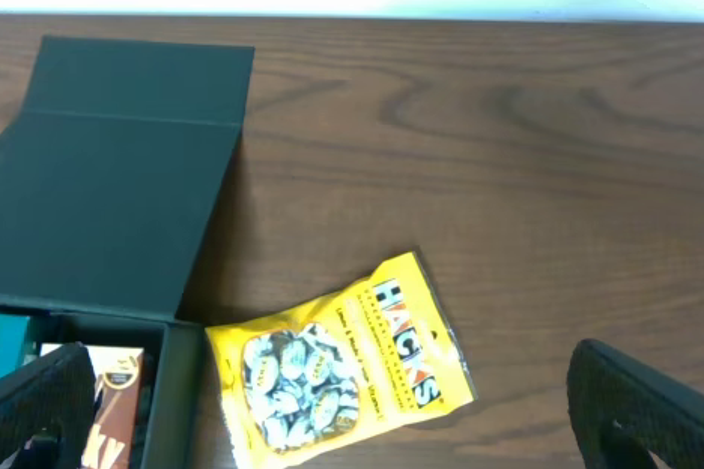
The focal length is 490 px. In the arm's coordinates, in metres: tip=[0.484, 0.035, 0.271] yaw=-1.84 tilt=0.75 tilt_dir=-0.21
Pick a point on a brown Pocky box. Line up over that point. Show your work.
Brown Pocky box: pixel (119, 361)
Where the gripper would land: (344, 365)
Gap right in the picture ≈ -0.158 m
Gap up in the picture ≈ 0.001 m
Picture right, in the arm's axes = (cos(yaw), sin(yaw)) = (cos(-1.84), sin(-1.84)) = (-0.266, -0.964)
Picture up, in the arm's axes = (-sin(yaw), cos(yaw)) = (0.964, -0.266)
Move = gap right × picture right + gap up × picture up = -0.158 × (-0.266, -0.964) + 0.001 × (0.964, -0.266) = (0.043, 0.152) m
Goal = tip + move = (0.484, 0.035) + (0.043, 0.152) = (0.527, 0.187) m
Length of the move = √(0.043² + 0.152²) = 0.158 m
Lined up before moving (within 0.02 m)? 0.158 ≥ 0.02, so no
